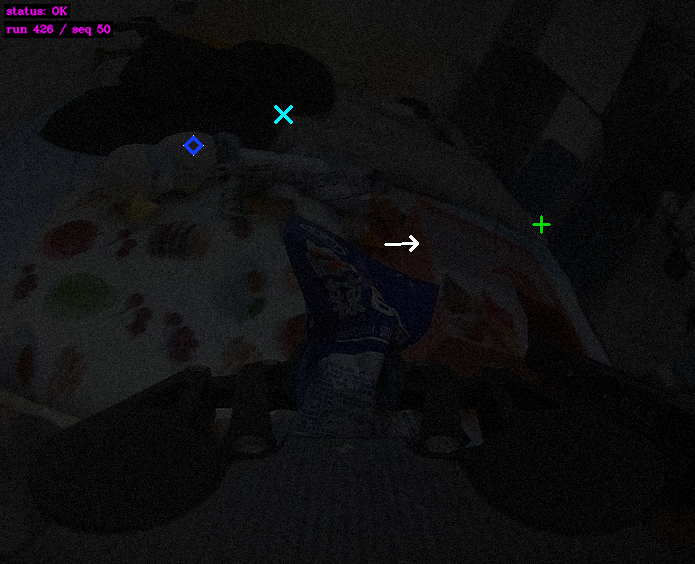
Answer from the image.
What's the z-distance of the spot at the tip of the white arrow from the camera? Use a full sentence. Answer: Along the camera's viewing axis, the spot at the tip of the white arrow is 511 mm out.
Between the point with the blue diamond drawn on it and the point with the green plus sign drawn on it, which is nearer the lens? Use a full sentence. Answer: Looking at the point with the green plus sign drawn on it and the point with the blue diamond drawn on it, the camera sits closer to the point with the blue diamond drawn on it.
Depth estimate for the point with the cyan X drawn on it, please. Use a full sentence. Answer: The depth at the point with the cyan X drawn on it is 764 mm.
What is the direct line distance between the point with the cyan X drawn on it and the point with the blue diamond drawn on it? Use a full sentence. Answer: The estimated distance from the point with the blue diamond drawn on it to the point with the cyan X drawn on it is 357 mm.
